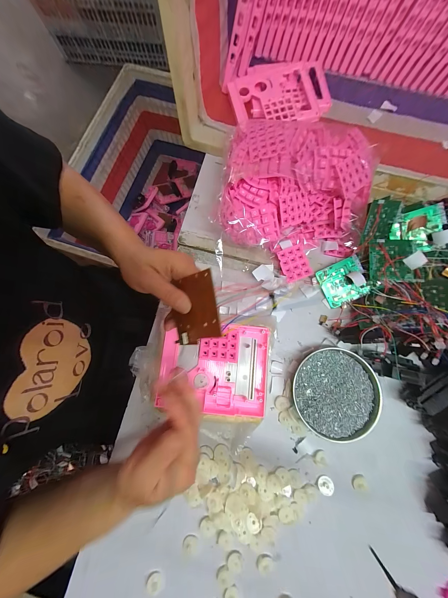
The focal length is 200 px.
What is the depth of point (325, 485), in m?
0.307
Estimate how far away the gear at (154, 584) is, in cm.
28.7
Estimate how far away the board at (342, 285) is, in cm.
35.7
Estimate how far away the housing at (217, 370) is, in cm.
31.4
